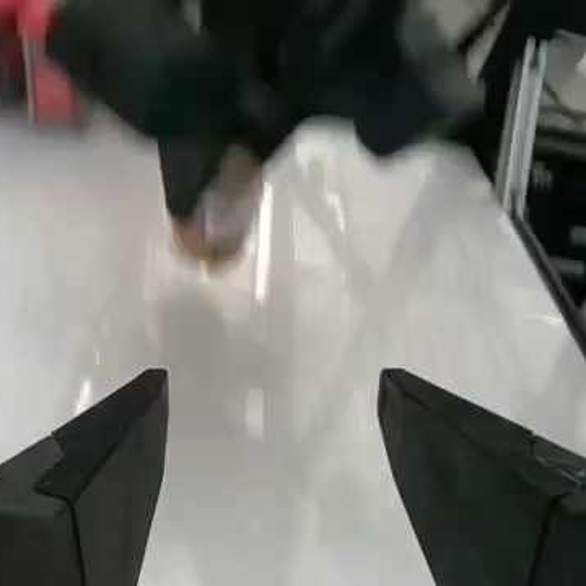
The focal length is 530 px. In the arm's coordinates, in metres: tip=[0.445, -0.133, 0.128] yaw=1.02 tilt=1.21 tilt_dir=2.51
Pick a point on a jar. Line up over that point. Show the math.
Jar: pixel (215, 220)
Going straight down, the gripper lands: below the image
Error right in the image ~ -0.004 m
Error up in the image ~ 0.157 m
Image right, in the arm's axes = (cos(yaw), sin(yaw)) = (cos(1.02), sin(1.02)) = (0.523, 0.852)
Image up, in the arm's axes = (-sin(yaw), cos(yaw)) = (-0.852, 0.523)
Move = error right * image right + error up * image up = -0.004 * (0.523, 0.852) + 0.157 * (-0.852, 0.523) = (-0.136, 0.079) m
Target = tip + move = (0.445, -0.133) + (-0.136, 0.079) = (0.309, -0.054) m
Length of the move = sqrt((-0.136)**2 + 0.079**2) = 0.157 m
Lined up to begin with (within 0.02 m)? 0.157 >= 0.02, so no
